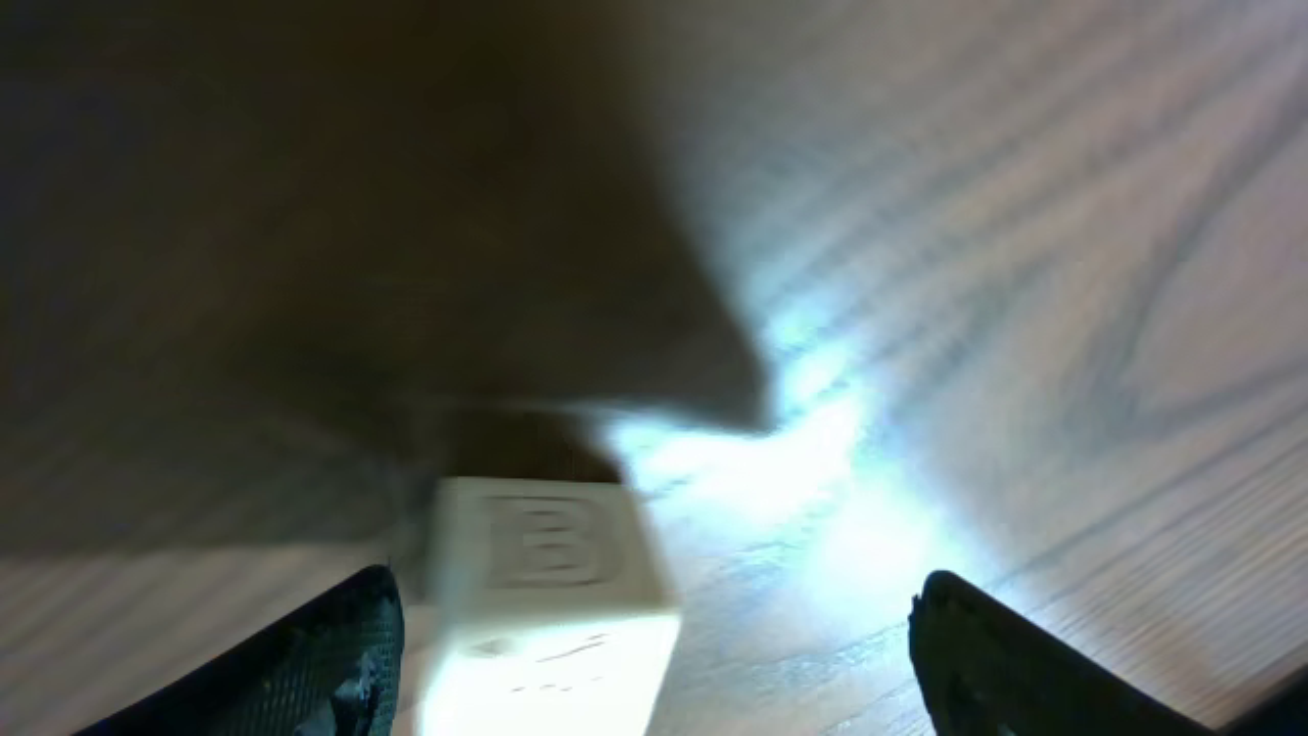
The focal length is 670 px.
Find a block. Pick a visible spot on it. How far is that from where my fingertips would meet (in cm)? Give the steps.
Where the fingertips would meet: pixel (651, 604), depth: about 9.5 cm
Block: pixel (556, 604), depth: about 8.4 cm
Forward = object depth - fingertip depth = 8.4 - 9.5 = -1.1 cm
Right of the fingertips: about -1.2 cm
Down from the fingertips: about -0.4 cm
Straight-line distance = sqrt(forward^2 + right^2 + down^2) = sqrt((-1.1)^2 + (-1.2)^2 + (-0.4)^2) = 1.7 cm
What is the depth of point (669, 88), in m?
0.086
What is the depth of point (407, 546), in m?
0.107
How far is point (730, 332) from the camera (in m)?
0.104
